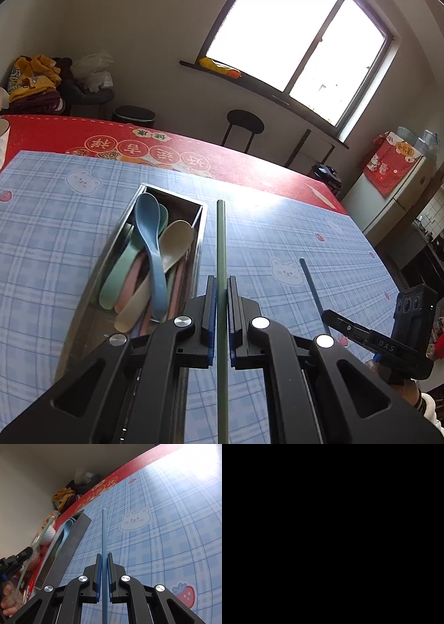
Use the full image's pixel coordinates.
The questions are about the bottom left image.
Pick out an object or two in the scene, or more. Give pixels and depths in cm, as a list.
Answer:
- thin blue chopstick (104, 538): 12.8 cm

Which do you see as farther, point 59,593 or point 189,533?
point 189,533

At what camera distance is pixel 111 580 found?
8.1cm

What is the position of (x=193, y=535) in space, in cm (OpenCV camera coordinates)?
(9.8, 0.3, 10.3)

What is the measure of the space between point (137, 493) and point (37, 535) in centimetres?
83.5

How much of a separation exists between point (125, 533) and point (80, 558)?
12.2cm

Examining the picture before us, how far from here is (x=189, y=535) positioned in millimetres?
108

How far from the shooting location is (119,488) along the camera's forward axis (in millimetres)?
329

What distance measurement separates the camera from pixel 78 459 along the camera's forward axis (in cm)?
105.9

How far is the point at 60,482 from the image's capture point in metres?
1.222

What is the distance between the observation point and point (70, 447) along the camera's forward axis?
3.073 feet

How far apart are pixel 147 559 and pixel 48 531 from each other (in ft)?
1.843

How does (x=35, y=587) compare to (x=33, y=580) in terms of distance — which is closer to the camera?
(x=35, y=587)

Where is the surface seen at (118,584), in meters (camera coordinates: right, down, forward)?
(0.006, 0.039, 0.077)

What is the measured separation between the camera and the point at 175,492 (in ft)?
0.520

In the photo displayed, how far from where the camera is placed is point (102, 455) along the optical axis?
1.006 meters

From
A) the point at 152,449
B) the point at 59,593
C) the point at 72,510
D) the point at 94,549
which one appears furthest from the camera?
the point at 72,510

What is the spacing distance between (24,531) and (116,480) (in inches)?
34.63
